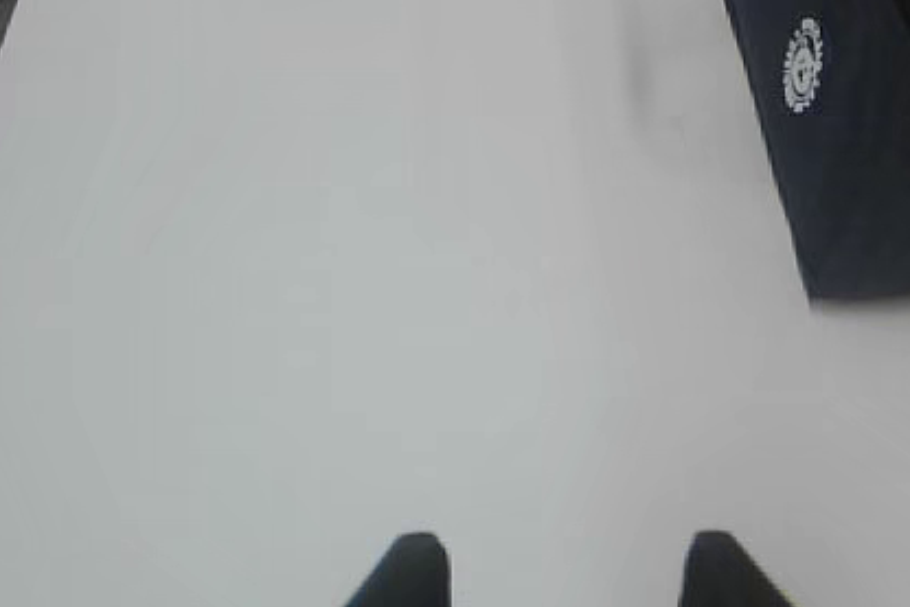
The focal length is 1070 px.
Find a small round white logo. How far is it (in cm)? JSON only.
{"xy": [808, 44], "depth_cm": 34.0}
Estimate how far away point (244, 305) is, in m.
0.381
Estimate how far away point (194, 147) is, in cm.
43.5
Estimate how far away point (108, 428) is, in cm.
35.3
